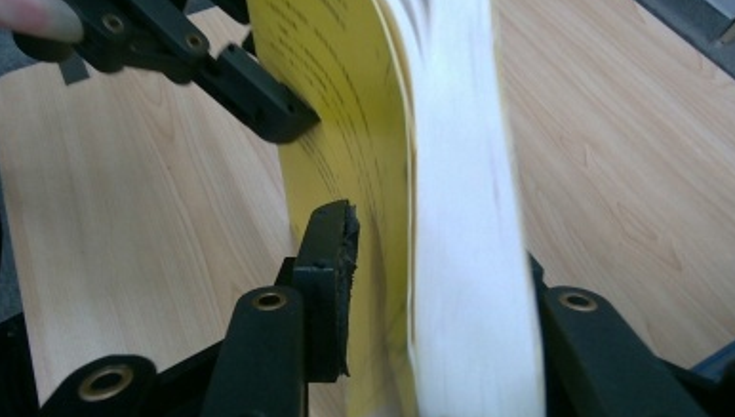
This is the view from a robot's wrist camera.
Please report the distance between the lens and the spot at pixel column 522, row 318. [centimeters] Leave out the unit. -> 6.6
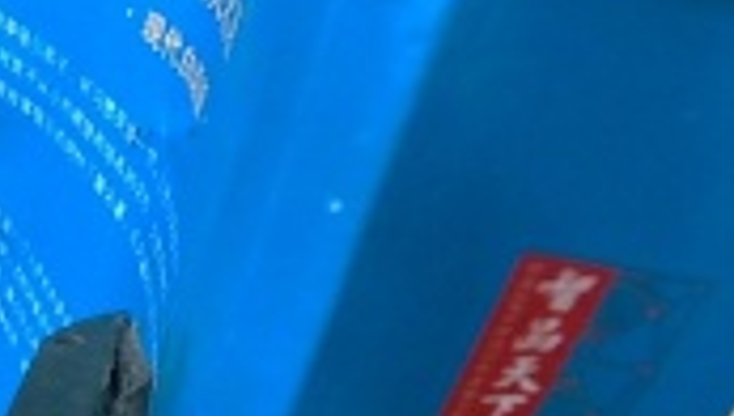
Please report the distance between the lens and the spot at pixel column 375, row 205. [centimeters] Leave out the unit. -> 5.0
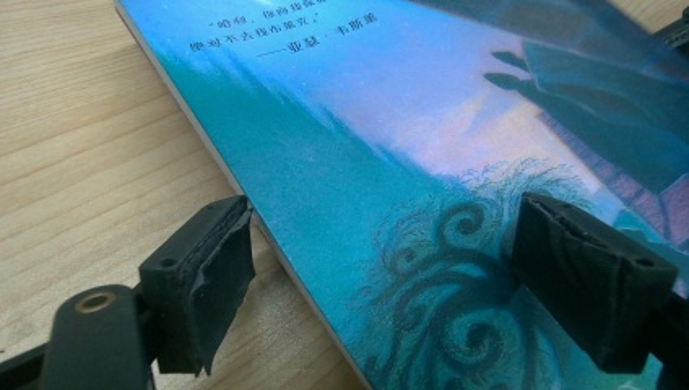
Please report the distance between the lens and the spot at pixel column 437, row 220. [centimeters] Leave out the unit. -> 9.5
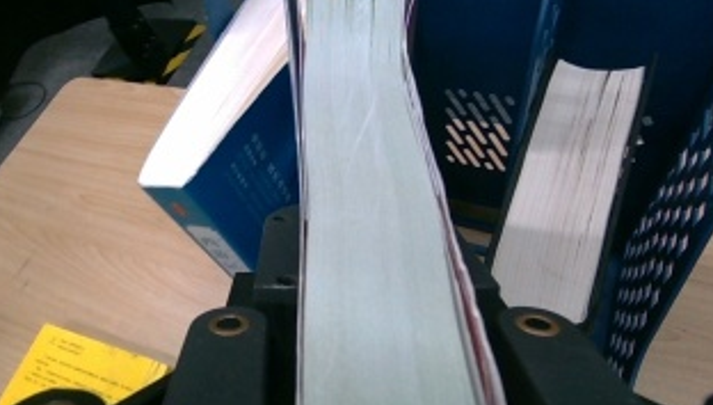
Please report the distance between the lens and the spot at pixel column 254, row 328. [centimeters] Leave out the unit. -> 7.1
